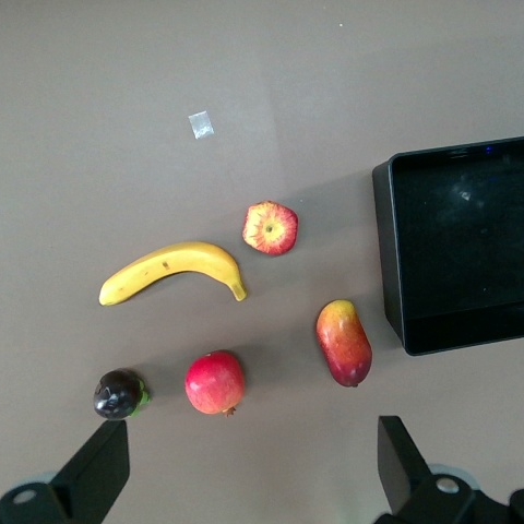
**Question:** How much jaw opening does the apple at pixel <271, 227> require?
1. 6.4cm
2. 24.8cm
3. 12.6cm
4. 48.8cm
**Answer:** 1.

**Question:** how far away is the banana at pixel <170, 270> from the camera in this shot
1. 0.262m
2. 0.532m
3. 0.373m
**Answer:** 2.

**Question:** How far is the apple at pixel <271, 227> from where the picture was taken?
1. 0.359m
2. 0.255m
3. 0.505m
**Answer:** 3.

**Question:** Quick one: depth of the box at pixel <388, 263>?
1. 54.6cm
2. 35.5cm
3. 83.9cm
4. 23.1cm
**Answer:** 1.

